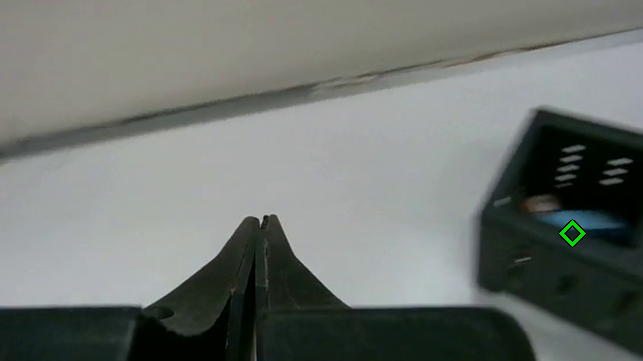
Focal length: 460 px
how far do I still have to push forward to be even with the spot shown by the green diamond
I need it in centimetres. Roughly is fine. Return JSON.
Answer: {"value_cm": 6}
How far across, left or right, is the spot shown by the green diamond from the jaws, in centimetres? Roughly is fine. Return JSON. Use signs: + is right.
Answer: {"right_cm": 18}
